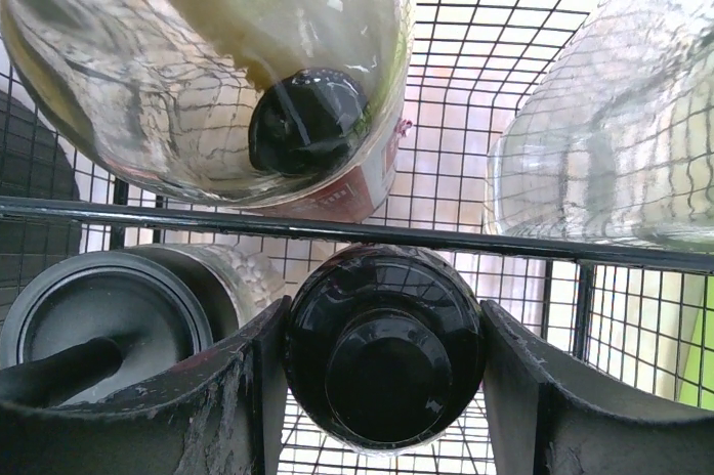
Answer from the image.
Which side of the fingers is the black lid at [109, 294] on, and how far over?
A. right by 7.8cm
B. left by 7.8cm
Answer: B
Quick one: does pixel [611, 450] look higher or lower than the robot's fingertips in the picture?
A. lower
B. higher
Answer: A
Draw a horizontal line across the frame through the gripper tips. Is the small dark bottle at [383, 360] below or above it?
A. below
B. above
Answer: A
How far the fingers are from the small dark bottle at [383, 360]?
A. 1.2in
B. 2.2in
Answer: B
